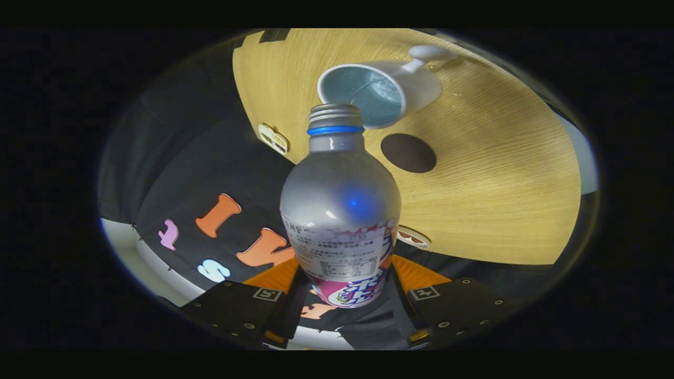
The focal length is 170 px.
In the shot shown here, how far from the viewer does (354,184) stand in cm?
7.4

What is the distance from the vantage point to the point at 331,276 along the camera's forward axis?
0.091 meters

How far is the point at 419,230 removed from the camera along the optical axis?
449mm

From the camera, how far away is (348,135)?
80 millimetres

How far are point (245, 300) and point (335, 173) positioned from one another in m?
0.087

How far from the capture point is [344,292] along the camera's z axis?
0.099 m

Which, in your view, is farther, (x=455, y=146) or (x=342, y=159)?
(x=455, y=146)

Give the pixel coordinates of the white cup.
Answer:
[376,92]

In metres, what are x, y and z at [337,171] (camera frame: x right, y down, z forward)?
(-0.001, -0.013, 0.076)

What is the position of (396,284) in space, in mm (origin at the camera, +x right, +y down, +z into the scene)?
(36, 64, 92)

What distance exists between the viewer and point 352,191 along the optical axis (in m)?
0.073

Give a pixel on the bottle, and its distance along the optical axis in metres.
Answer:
(340,210), 0.072 metres

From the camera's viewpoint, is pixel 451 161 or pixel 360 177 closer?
pixel 360 177

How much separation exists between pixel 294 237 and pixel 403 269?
0.079m

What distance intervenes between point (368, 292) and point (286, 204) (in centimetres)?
9.0

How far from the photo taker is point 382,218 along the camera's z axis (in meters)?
0.077

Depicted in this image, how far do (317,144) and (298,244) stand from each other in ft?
0.203

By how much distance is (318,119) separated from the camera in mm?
78

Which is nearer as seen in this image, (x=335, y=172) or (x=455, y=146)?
(x=335, y=172)

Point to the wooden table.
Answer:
[500,173]
